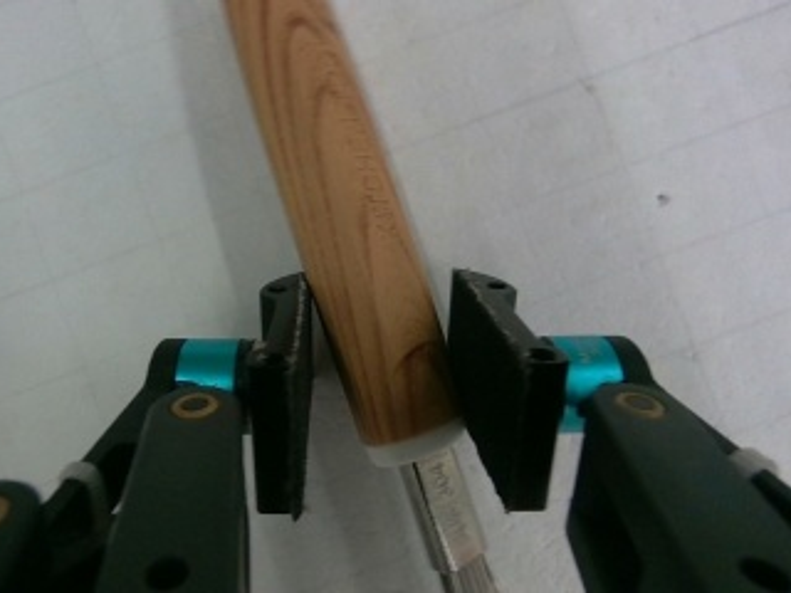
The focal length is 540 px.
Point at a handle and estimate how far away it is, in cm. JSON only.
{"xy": [347, 211], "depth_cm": 9.0}
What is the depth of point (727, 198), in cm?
10.6
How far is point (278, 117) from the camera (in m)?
0.092
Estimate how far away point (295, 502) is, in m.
0.072
